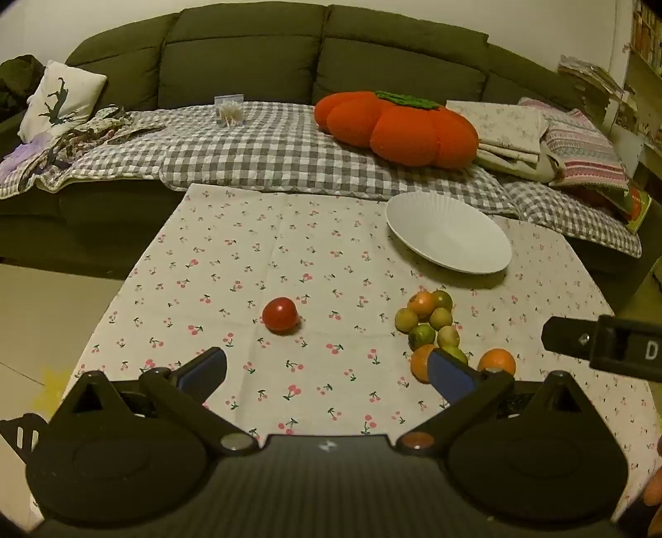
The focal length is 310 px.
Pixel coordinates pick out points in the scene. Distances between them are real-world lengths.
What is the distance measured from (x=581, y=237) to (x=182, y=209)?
91.2cm

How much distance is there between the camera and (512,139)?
0.653 m

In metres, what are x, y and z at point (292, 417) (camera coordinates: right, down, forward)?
(-0.031, 0.126, 0.258)

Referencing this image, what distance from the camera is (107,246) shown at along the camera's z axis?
2.138 ft

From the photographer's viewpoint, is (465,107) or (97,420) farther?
(465,107)

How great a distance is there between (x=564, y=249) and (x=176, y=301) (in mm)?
711

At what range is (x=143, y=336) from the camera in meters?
0.297

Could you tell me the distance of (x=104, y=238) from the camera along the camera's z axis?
63.2 cm

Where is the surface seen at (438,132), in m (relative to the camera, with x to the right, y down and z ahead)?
(0.216, -0.283, 0.523)

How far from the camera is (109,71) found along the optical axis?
0.757m

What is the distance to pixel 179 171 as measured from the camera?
52.1 cm

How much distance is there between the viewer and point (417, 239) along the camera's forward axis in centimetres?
46.8

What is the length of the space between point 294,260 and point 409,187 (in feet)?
0.940

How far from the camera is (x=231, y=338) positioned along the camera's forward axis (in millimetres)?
315

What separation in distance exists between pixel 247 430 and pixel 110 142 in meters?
0.817

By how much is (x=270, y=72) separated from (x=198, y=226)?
0.731 meters

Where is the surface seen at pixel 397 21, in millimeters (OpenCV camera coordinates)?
(247, -899, 780)

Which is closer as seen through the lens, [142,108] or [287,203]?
[287,203]

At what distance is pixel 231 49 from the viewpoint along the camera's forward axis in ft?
2.676

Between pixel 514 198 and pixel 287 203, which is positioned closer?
pixel 287 203

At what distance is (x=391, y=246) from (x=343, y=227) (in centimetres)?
8.2

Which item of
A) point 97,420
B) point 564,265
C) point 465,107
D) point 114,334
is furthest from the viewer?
point 465,107

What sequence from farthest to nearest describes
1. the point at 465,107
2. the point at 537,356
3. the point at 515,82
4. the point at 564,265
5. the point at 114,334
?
1. the point at 515,82
2. the point at 465,107
3. the point at 564,265
4. the point at 537,356
5. the point at 114,334
